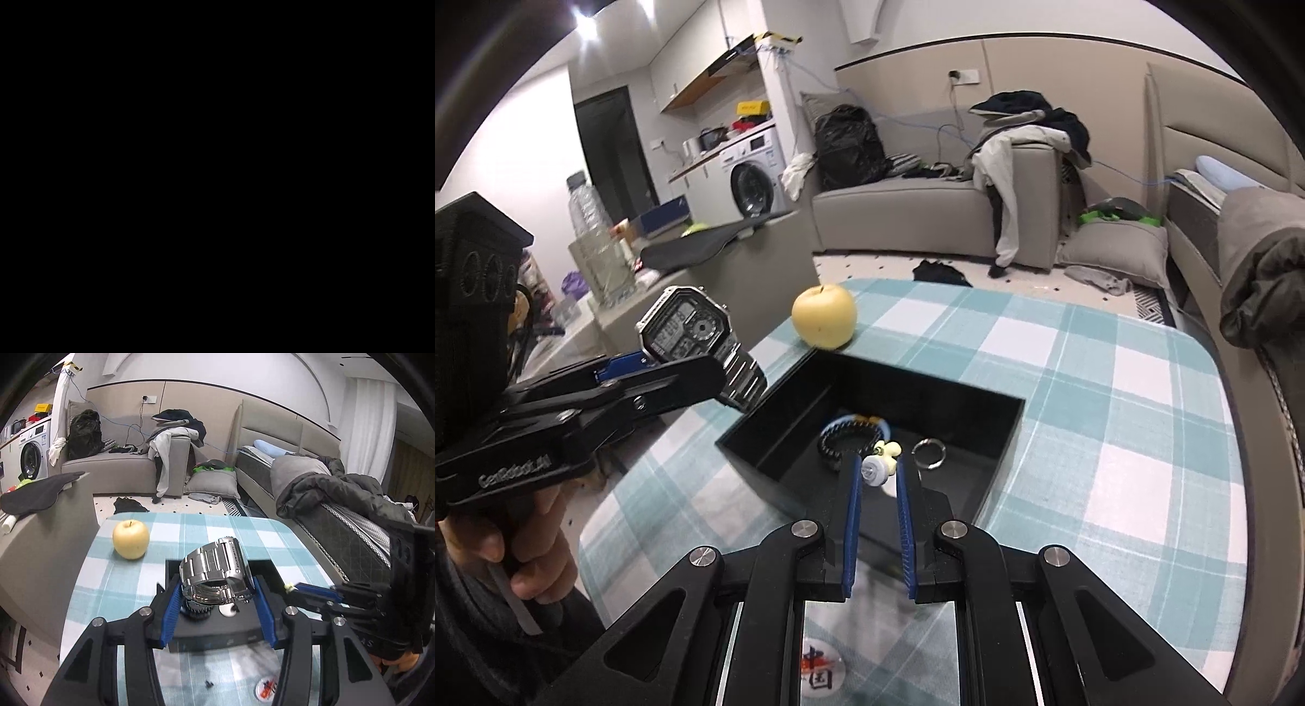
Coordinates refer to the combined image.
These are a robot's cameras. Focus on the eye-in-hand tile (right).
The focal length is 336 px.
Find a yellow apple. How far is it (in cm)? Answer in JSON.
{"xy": [824, 315], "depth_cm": 34.9}
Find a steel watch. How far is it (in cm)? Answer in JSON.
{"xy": [690, 331], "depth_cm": 12.5}
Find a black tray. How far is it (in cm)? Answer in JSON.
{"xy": [1001, 429], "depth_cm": 21.4}
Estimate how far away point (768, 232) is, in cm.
45.3
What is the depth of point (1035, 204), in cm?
99.3
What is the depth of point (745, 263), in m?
0.439
